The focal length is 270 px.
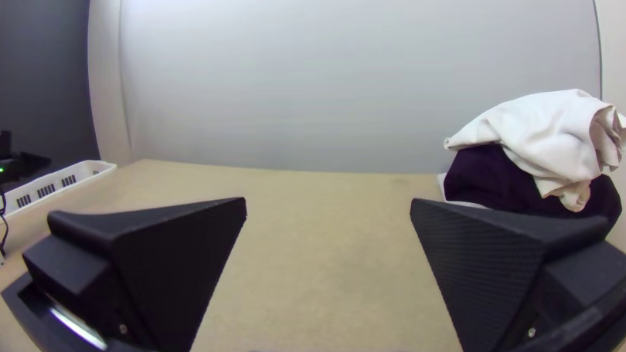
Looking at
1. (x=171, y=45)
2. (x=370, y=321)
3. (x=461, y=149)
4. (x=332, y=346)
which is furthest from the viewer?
(x=171, y=45)

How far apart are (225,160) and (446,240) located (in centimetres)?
87.9

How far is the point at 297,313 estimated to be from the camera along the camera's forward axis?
0.782 feet

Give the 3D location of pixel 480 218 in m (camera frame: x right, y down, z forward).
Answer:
(0.044, 0.013, 0.061)

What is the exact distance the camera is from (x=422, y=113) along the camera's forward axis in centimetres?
59.9

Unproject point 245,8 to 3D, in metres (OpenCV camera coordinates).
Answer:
(-0.212, -0.488, 0.658)

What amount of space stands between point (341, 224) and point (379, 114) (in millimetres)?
356

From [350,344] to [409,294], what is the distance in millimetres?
83

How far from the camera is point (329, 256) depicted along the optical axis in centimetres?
32.3

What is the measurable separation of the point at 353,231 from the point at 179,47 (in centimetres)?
87.9

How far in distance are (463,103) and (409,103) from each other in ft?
0.447

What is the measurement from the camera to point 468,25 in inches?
18.61

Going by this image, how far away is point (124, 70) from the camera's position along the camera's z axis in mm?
989

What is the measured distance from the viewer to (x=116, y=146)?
48.92 inches

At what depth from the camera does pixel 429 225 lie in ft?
0.297

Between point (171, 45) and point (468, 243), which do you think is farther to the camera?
point (171, 45)

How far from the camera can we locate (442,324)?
7.65 inches

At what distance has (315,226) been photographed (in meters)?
0.394

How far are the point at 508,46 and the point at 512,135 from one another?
0.387m

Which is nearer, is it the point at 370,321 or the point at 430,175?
the point at 370,321

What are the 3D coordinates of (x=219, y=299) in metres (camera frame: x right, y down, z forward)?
(-0.104, 0.140, 0.258)

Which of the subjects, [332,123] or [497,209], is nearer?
[497,209]

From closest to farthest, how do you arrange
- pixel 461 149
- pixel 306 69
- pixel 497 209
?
1. pixel 497 209
2. pixel 461 149
3. pixel 306 69
